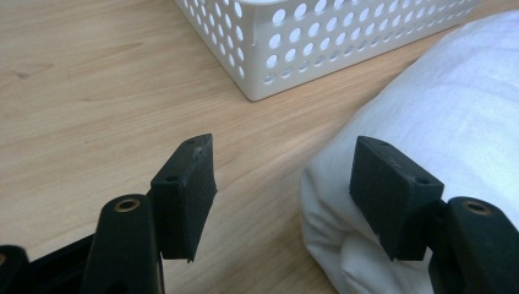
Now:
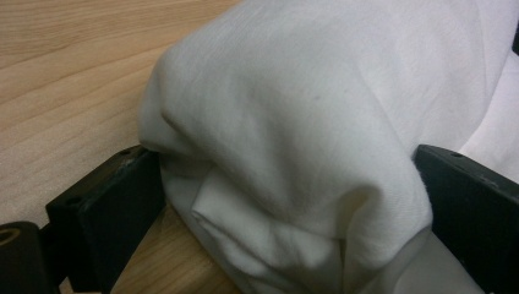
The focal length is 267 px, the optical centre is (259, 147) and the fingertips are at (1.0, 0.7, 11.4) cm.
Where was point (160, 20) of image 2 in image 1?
[284, 131]
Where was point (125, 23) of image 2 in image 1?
[263, 138]
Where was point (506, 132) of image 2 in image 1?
out of view
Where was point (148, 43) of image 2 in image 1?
[279, 150]
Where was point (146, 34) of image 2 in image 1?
[277, 144]
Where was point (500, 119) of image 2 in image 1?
out of view
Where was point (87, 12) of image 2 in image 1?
[240, 133]
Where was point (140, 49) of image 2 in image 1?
[275, 155]
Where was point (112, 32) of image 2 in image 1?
[256, 145]
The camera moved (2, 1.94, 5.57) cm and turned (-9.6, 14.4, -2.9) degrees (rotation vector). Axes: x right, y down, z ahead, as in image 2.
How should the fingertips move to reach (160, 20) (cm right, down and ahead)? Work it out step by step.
Same point in image 1: (284, 131)
Lens distortion: small
With the camera's turn undone = (284, 131) rotated by (9.6, -14.4, 2.9) degrees = (218, 84)
Parallax in y = 84 - 20 = 64 px
Pixels from centre = 84 - 147 = -63 px
Depth = (focal length * move down - pixels from centre * move ahead) / parallax = (267 * 1.94 - (-63) * 5.57) / 64 = (517.98 - (-350.91)) / 64 = 868.89 / 64 = 13.6 cm
Right of the camera = (x - centre x) * depth / focal length = (160 - 259) * 13.6 / 267 = -5.0 cm
Down from the camera = (y - centre y) * depth / focal length = (20 - 147) * 13.6 / 267 = -6.5 cm
Offset = (right, down, depth) - fingertips = (-5.0, -6.5, 13.6) - (1.0, 0.7, 11.4) = (-6.0, -7.2, 2.2) cm
Between the fingers? no
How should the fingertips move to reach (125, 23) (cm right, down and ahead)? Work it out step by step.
Same point in image 1: (263, 138)
Lens distortion: small
With the camera's turn undone = (263, 138) rotated by (9.6, -14.4, 2.9) degrees = (196, 90)
Parallax in x = 196 - 125 = 71 px
Pixels from centre = 196 - 259 = -63 px
Depth = (focal length * move right - pixels from centre * move ahead) / parallax = (267 * 2 - (-63) * 5.57) / 71 = (534 - (-350.91)) / 71 = 884.91 / 71 = 12.5 cm
Right of the camera = (x - centre x) * depth / focal length = (125 - 259) * 12.5 / 267 = -6.3 cm
Down from the camera = (y - centre y) * depth / focal length = (23 - 147) * 12.5 / 267 = -5.8 cm
Offset = (right, down, depth) - fingertips = (-6.3, -5.8, 12.5) - (1.0, 0.7, 11.4) = (-7.3, -6.5, 1.1) cm
Between the fingers? no
